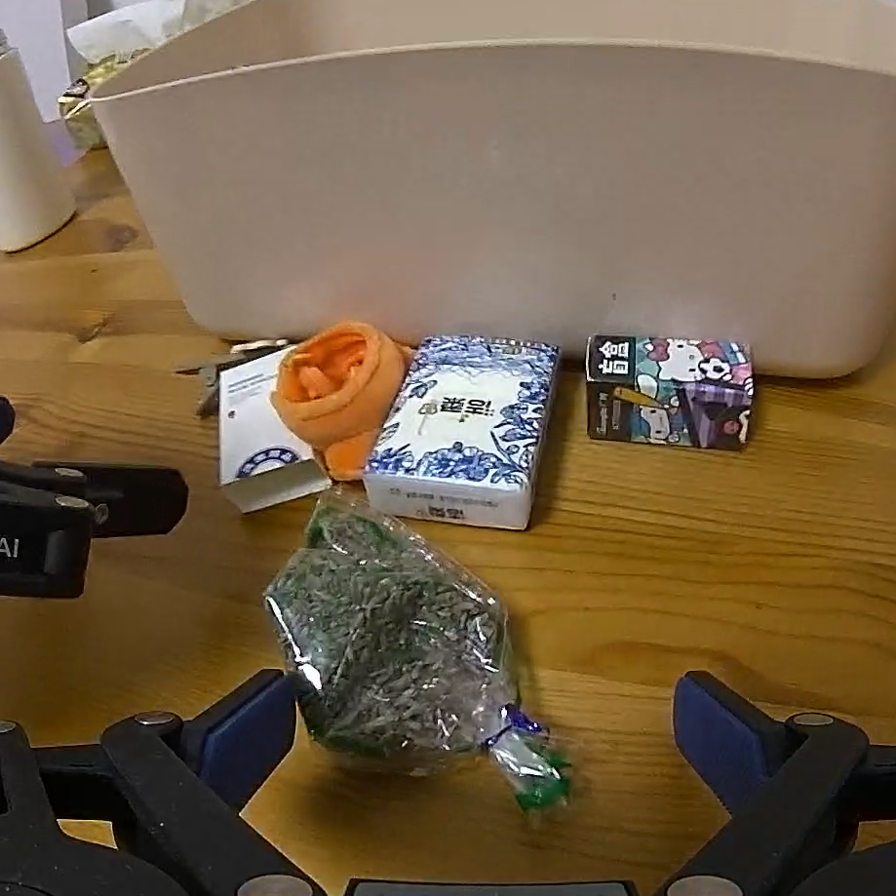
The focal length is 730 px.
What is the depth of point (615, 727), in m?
0.169
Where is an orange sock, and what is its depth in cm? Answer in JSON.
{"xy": [339, 381], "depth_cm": 23.5}
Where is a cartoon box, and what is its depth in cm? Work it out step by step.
Position in the image: (658, 390)
Opposite edges: (587, 388), (753, 396)
Apparent size = √((753 - 587)² + (396 - 388)²) = 166 px
Physical size ≈ 5.0 cm
Depth = focal length · physical size / apparent size = 730 · 5.0 / 166 = 22.0 cm
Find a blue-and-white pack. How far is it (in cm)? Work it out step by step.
Position in the image: (458, 448)
Opposite edges: (389, 414), (541, 443)
Apparent size = √((541 - 389)² + (443 - 414)²) = 155 px
Physical size ≈ 4.6 cm
Depth = focal length · physical size / apparent size = 730 · 4.6 / 155 = 21.7 cm
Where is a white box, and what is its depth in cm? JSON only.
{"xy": [263, 465], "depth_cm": 21.4}
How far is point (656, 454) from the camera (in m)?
0.224
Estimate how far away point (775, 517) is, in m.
0.204
